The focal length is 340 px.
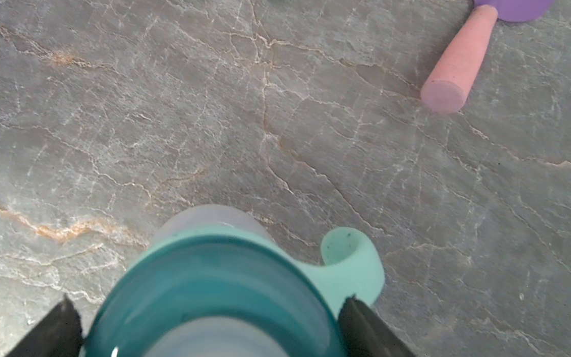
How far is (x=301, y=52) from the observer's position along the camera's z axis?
25.8cm

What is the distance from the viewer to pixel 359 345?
95mm

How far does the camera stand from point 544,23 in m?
0.321

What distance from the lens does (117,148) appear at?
8.34 inches

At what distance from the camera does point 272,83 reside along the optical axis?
9.77 inches

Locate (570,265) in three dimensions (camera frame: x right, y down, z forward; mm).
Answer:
(185, 51, 292)

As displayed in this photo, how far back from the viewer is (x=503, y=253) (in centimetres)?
27.9

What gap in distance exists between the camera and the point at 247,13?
0.250m

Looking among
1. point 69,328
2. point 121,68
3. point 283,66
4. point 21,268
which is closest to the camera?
point 69,328

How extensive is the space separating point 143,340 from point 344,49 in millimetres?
243

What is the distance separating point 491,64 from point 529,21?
5.5cm

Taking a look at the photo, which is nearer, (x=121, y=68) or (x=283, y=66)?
(x=121, y=68)

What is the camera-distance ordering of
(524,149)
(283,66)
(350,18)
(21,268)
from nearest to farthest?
(21,268)
(283,66)
(350,18)
(524,149)

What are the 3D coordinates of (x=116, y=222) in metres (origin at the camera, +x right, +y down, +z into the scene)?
(-0.108, 0.027, 0.207)

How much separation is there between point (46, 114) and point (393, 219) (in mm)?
246

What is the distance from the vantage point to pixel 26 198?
192 mm

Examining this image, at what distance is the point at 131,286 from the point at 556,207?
1.019 ft

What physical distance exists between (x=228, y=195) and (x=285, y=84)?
8.7 centimetres

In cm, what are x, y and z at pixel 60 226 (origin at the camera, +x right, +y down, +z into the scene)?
(-14.2, 2.9, 19.7)

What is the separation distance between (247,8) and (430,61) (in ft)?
0.477

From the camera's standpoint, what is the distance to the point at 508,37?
12.17 inches

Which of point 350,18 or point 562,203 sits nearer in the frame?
point 350,18

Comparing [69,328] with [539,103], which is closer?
[69,328]
